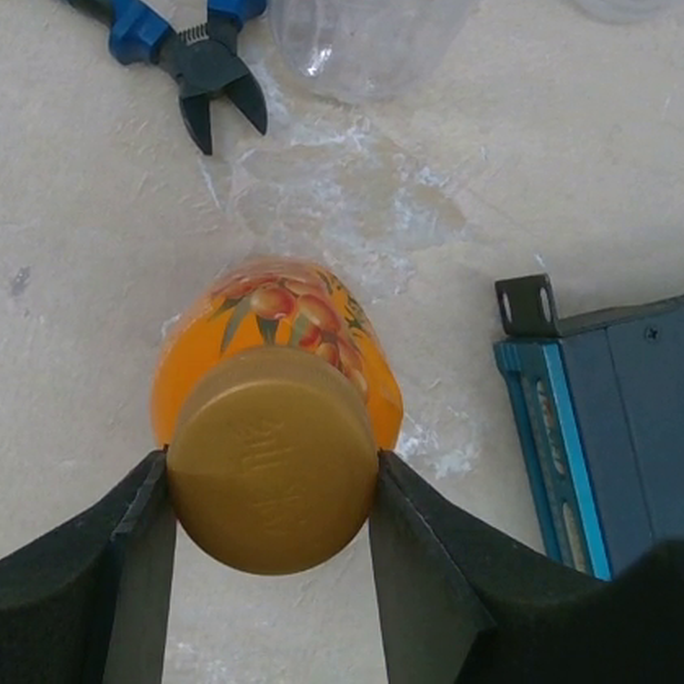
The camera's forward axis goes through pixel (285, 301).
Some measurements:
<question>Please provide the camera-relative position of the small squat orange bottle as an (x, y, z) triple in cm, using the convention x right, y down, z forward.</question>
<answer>[-0.2, 1.5, 12.1]</answer>
